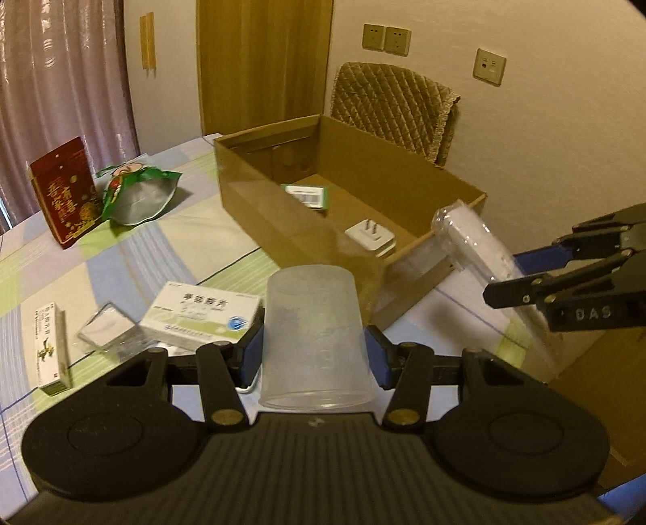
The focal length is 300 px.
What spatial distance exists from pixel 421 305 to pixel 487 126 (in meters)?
0.61

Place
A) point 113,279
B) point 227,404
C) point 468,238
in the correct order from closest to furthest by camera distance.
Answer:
1. point 227,404
2. point 468,238
3. point 113,279

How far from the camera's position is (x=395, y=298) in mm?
279

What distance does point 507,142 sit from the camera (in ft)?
2.09

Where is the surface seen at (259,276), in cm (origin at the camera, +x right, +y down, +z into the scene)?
(-7.1, 2.3, 37.4)

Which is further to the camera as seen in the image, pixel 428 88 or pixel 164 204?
pixel 428 88

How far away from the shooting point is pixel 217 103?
69.3cm

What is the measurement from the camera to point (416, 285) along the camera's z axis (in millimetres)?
304

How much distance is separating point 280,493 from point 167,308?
282 millimetres

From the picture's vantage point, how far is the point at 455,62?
2.024ft

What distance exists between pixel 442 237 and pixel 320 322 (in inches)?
5.09

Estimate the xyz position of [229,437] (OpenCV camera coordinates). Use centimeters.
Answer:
(-1.8, 3.7, 5.2)

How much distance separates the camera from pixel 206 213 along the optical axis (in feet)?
1.52

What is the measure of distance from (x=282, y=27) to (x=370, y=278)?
2.682 feet

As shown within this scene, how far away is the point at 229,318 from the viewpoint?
275mm

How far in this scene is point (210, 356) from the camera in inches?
3.50

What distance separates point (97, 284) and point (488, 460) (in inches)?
17.62

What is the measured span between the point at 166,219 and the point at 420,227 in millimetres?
398

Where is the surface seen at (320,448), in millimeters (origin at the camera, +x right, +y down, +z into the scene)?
(1, 38, 51)

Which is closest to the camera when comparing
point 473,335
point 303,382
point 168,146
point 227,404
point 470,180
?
point 227,404

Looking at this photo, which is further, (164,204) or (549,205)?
(549,205)

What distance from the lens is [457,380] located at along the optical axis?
3.33 inches

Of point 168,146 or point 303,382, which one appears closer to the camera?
point 303,382
